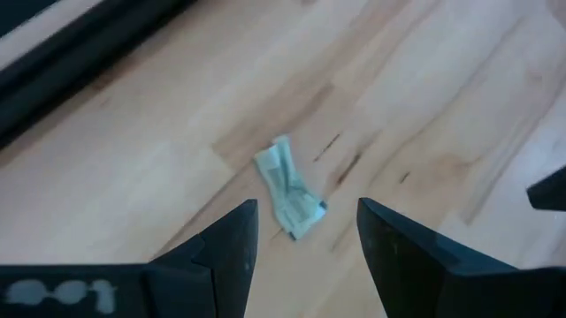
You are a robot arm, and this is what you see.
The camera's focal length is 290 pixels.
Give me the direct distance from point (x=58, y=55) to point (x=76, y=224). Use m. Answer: About 0.088 m apart.
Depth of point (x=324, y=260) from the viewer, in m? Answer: 0.183 m from the camera.
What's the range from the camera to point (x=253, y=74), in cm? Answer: It's roughly 18.5 cm from the lens.
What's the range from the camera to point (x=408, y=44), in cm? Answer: About 21.7 cm.
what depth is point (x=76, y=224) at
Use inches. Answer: That's 6.0 in.
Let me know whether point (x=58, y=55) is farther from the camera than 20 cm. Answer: No.
